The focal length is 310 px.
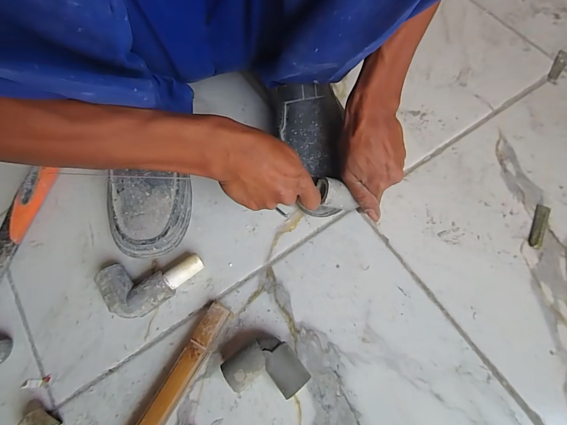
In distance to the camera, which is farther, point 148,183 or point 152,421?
point 148,183

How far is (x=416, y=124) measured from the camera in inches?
17.59

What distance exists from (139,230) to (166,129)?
146 millimetres

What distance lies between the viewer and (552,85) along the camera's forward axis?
46.3 centimetres

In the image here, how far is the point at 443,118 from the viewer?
0.447 meters

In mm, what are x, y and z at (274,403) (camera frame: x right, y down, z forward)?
(-9, 197, 322)

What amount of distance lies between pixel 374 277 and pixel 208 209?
22.3cm

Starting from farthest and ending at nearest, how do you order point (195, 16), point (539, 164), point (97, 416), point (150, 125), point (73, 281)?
1. point (539, 164)
2. point (73, 281)
3. point (97, 416)
4. point (195, 16)
5. point (150, 125)

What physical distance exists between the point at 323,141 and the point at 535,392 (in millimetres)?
345

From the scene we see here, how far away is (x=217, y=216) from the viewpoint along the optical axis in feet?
1.322

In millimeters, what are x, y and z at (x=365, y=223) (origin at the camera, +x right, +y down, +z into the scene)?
(103, 13, 391)

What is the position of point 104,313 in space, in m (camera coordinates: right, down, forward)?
(-0.209, 0.118, 0.364)

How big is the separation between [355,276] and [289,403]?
0.152 meters

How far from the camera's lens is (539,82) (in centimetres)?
46.5

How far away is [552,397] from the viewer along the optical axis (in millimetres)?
315

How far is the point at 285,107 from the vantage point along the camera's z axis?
375 millimetres

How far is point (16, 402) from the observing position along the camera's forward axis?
0.333 meters

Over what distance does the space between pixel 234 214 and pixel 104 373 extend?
22.6cm

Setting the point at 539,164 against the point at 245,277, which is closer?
the point at 245,277

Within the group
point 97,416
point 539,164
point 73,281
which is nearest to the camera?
point 97,416

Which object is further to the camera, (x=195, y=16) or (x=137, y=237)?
(x=137, y=237)

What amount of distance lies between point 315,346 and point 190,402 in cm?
14.3

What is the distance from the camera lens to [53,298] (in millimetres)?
371
